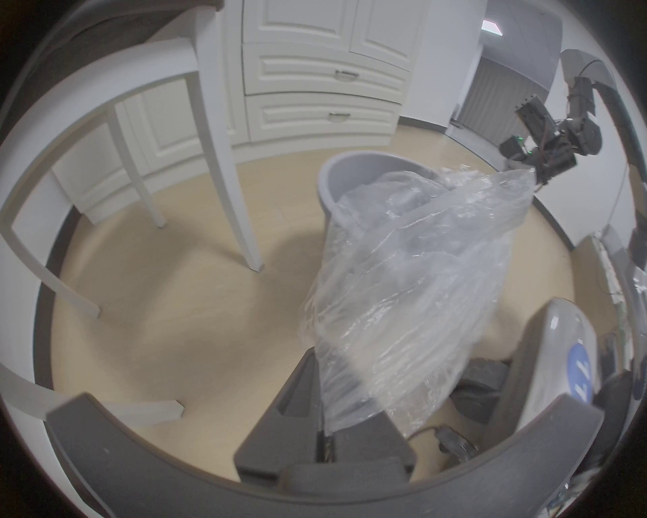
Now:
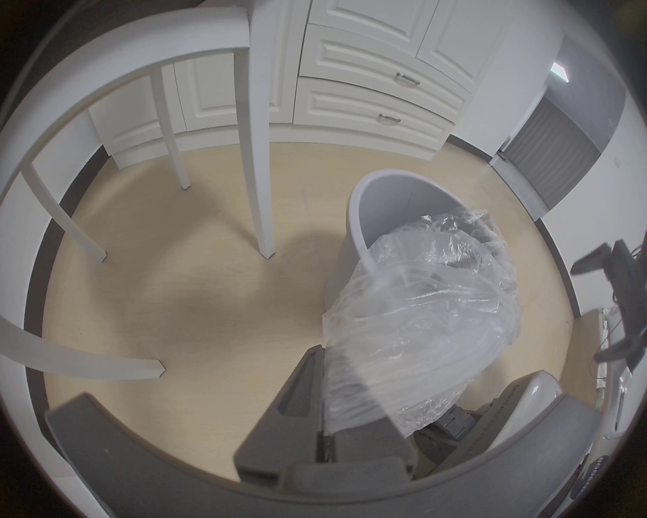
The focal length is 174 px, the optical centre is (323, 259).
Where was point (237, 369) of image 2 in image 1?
[256, 387]
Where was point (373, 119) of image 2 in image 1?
[324, 120]
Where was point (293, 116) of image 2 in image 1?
[249, 134]
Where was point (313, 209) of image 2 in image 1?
[289, 215]
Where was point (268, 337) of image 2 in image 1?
[278, 346]
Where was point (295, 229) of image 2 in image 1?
[277, 238]
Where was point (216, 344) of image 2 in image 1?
[228, 367]
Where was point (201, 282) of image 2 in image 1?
[198, 311]
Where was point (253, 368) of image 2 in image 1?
[272, 381]
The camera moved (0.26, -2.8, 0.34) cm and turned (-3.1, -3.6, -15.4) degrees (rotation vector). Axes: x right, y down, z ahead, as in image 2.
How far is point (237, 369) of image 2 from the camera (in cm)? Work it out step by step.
Match in image 1: (256, 387)
Lens distortion: too large to triangulate
Depth by eye ~ 25.9 cm
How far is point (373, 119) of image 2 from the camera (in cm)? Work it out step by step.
Match in image 1: (324, 120)
Lens distortion: too large to triangulate
Depth by eye ~ 58.9 cm
